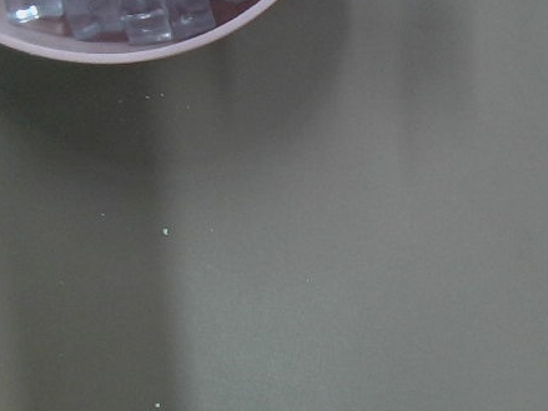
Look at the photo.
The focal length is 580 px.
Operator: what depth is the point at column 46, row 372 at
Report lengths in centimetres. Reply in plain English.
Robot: I'd say 33.7 cm.
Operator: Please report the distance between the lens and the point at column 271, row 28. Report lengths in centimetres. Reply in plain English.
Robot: Estimated at 31.3 cm.
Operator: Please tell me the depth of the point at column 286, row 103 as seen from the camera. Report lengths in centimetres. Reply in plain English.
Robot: It's roughly 31.7 cm from the lens.
